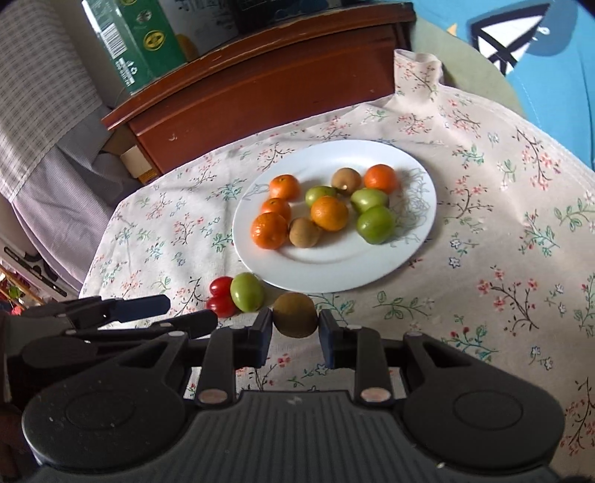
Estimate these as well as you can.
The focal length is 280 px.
Of the point at (192, 216) and the point at (280, 344), is the latter farther from the camera? Reply YES or NO.
NO

Is the point at (295, 136) less than 20 cm from the camera? Reply YES or NO.
NO

what depth is the point at (376, 385) at
Tell me briefly.
Depth: 6.2 cm.

